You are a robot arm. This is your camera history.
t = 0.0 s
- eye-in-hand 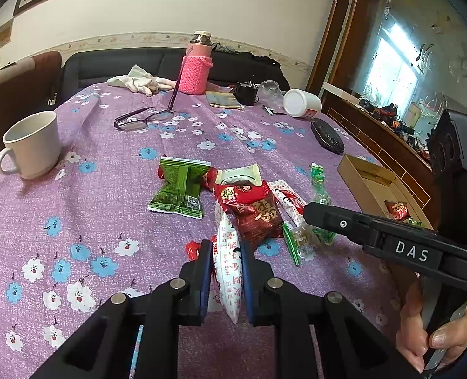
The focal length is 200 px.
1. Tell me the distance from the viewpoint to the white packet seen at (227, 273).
The camera is 0.096 m from the white packet seen at (227, 273).
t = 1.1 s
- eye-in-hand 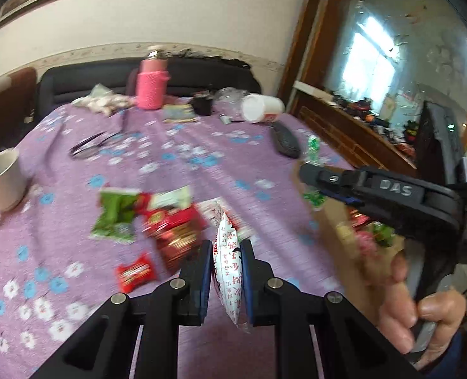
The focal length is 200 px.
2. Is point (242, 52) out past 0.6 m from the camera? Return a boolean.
True
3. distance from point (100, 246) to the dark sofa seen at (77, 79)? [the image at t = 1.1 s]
Somewhere around 1.485 m.
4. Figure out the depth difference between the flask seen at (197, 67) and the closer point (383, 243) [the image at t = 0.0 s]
About 0.356 m further away.
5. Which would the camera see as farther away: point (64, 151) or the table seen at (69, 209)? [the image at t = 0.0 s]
Point (64, 151) lies farther out.
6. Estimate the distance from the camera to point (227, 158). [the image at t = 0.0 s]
It's 0.271 m away.
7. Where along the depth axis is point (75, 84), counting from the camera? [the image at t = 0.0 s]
0.895 m or so.
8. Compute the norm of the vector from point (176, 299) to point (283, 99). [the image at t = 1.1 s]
Around 1.815 m, point to point.
